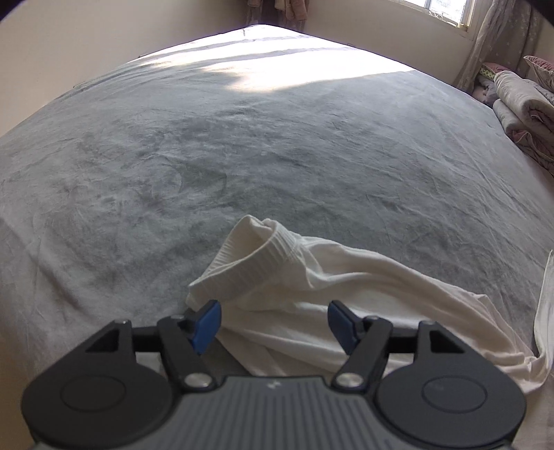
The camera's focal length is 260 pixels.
Find the depth of pixel (199, 210). (in cm) Number only.
=> 26.0
Find the depth of pixel (417, 128). (in cm) Number only.
=> 46.2
Find the depth of pixel (392, 216). (in cm) Number only.
=> 28.1
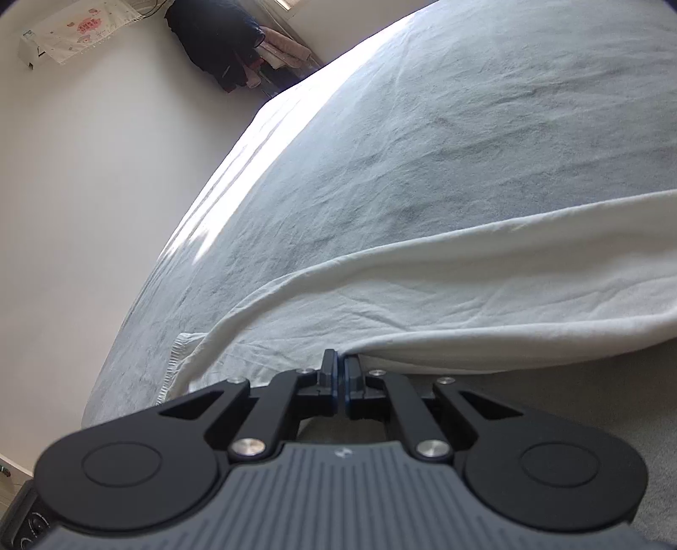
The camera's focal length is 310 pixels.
Find the depth of pixel (249, 399). (in cm) Number only.
=> 8.2
Find the depth of pixel (424, 126). (in cm) Number only.
=> 29.3
Find the depth of pixel (253, 96). (in cm) Number only.
=> 219.5
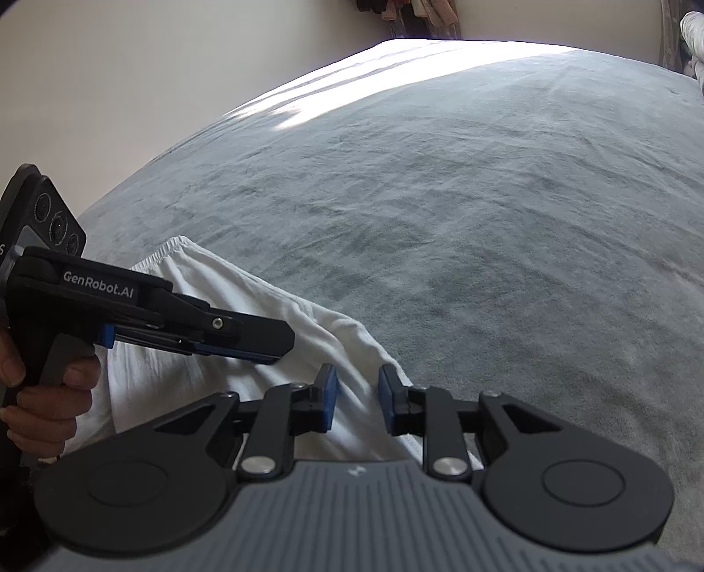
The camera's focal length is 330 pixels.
Find the depth of pixel (337, 214). (in cm) Number only.
=> 29.1
Find the depth of pixel (510, 376). (in cm) Number only.
=> 14.9
Find the depth of pixel (211, 235). (in cm) Number only.
=> 34.1
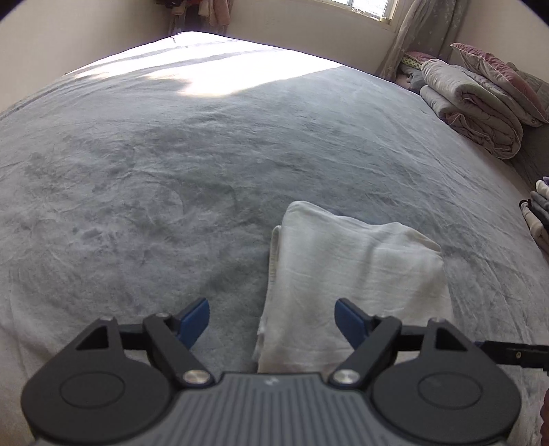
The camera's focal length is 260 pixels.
Find the depth of pixel (99, 285). (in cm) Number only.
=> 16.3
Find the depth of pixel (298, 61). (in cm) Number only.
=> 90.5
Find the depth of pixel (446, 149). (in cm) Number only.
=> 58.7
